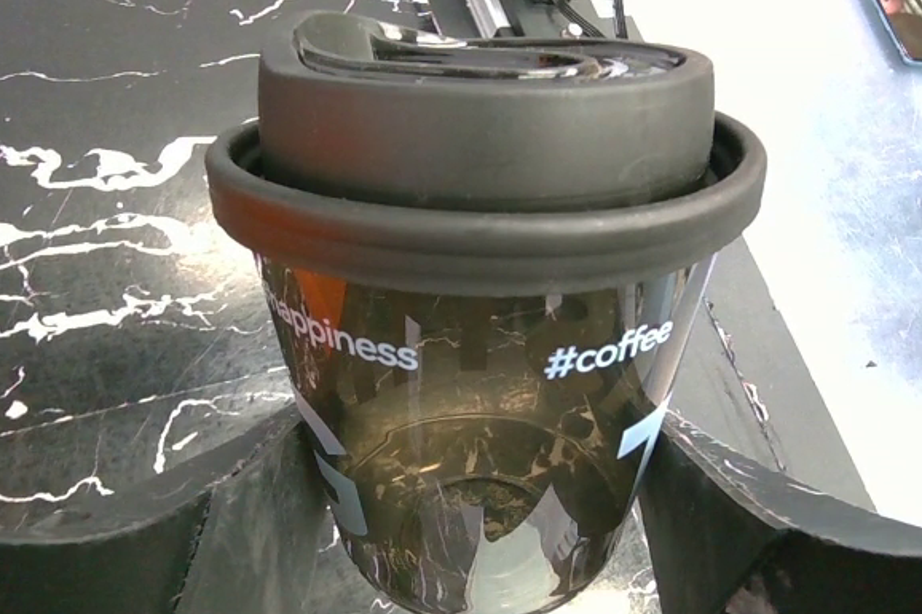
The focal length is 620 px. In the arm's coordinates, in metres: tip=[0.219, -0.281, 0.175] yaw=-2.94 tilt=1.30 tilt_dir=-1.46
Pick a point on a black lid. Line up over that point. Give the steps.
Black lid: pixel (378, 112)
Spot straight below the gripper: (488, 414)
Gap right in the image ≈ -0.040 m
Gap up in the image ≈ 0.009 m
Image right, in the arm's axes = (cos(yaw), sin(yaw)) = (cos(-2.94), sin(-2.94)) = (-0.980, -0.200)
Image up, in the arm's axes = (-sin(yaw), cos(yaw)) = (0.200, -0.980)
Move = gap right × image right + gap up × image up = -0.040 × (-0.980, -0.200) + 0.009 × (0.200, -0.980) = (0.041, -0.001) m
Target = tip + move = (0.219, -0.281) + (0.041, -0.001) = (0.260, -0.282) m
Distance to move = √(0.041² + (-0.001)²) = 0.041 m
Lined up before moving (within 0.02 m)? 0.041 ≥ 0.02, so no
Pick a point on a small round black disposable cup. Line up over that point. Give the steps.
Small round black disposable cup: pixel (482, 359)
Spot straight below the gripper: (488, 414)
Gap right in the image ≈ -0.021 m
Gap up in the image ≈ -0.012 m (measured parallel to the ground, though from here the point appears above the landing spot)
Image right, in the arm's axes = (cos(yaw), sin(yaw)) = (cos(-2.94), sin(-2.94)) = (-0.980, -0.200)
Image up, in the arm's axes = (-sin(yaw), cos(yaw)) = (0.200, -0.980)
Move = gap right × image right + gap up × image up = -0.021 × (-0.980, -0.200) + (-0.012) × (0.200, -0.980) = (0.018, 0.016) m
Target = tip + move = (0.219, -0.281) + (0.018, 0.016) = (0.237, -0.265) m
Distance to move = √(0.018² + 0.016²) = 0.024 m
Lined up before moving (within 0.02 m)? 0.024 ≥ 0.02, so no
